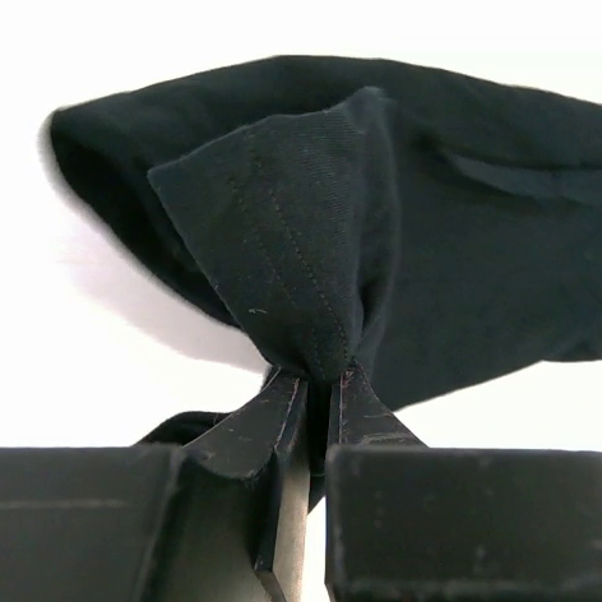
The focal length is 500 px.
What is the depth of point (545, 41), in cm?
30.8
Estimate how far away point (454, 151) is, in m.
0.28
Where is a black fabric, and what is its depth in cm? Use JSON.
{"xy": [443, 228], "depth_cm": 29.5}
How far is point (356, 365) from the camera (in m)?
0.13
